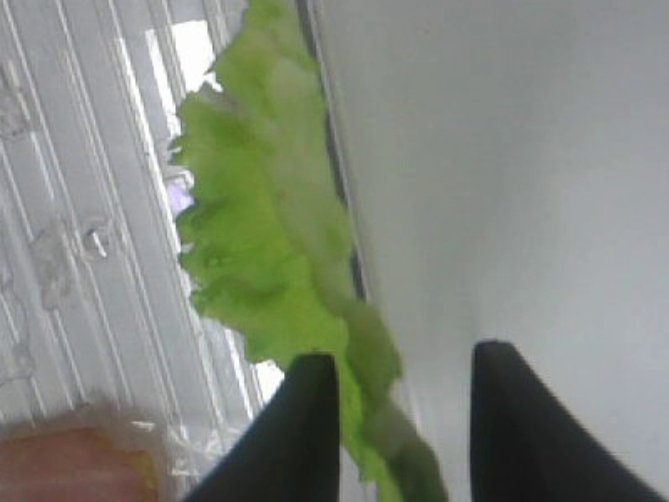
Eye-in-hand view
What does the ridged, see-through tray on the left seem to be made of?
Clear plastic

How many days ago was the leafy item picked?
I can't tell from the photo when it was picked.

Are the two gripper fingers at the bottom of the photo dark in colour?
Yes, both gripper fingers are dark.

So how far away from us is the lettuce leaf at (x=255, y=223) in this picture? A rough figure will do.
179mm

Is it more than 60mm from the camera to the spot at (x=321, y=494)? (Y/N)
Y

